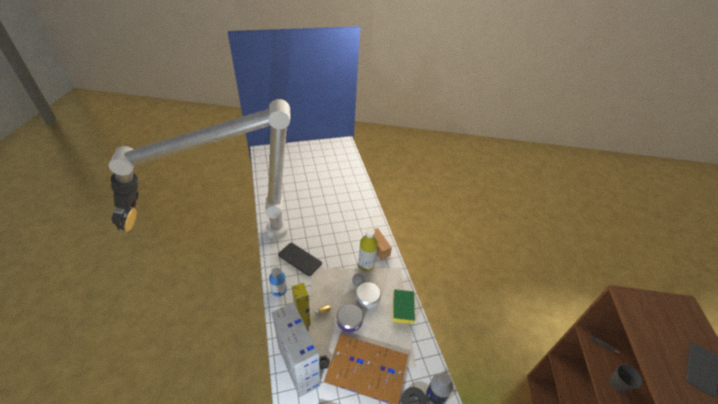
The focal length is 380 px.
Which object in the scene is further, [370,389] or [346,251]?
[346,251]

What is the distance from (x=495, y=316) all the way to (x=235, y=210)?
1.819m

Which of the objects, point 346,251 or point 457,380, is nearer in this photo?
point 346,251

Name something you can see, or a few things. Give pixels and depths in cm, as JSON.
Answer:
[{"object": "sponge", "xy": [403, 306], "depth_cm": 123.7}, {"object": "can", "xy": [128, 219], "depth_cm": 128.9}, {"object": "box", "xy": [296, 349], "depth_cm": 93.0}]

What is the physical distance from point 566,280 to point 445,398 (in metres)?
1.763

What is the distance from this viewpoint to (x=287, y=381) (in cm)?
107.8

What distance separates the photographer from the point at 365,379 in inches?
42.56

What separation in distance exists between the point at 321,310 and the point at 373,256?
24.9cm

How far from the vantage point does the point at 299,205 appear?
5.188 ft

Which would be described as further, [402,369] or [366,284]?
[366,284]

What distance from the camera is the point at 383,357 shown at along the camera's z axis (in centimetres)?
112.9

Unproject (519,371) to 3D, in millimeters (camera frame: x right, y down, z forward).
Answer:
(831, 877, 1970)

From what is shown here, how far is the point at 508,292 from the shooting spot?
2.310 metres

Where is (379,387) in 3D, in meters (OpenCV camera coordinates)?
(0.057, 0.520, 1.068)

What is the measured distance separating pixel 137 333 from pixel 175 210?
908mm

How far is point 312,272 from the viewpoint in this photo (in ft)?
4.383

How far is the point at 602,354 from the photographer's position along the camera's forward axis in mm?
1476

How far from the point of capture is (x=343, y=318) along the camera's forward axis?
118.6 centimetres
